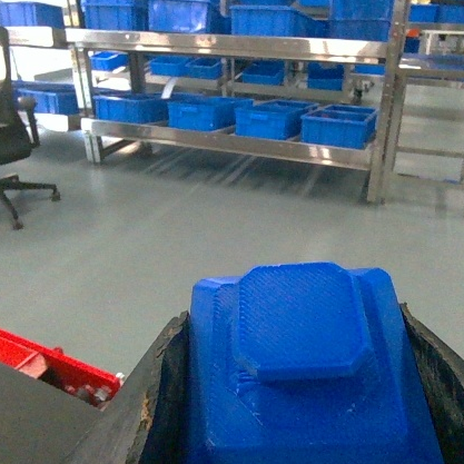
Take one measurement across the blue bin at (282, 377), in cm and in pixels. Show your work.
Real span: about 4.1 cm
Opposite edges: (187, 377), (418, 377)
Span in pixels = 418 - 187 = 231 px
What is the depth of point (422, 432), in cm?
7.4
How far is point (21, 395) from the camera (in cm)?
42.4
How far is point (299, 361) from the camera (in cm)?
7.1
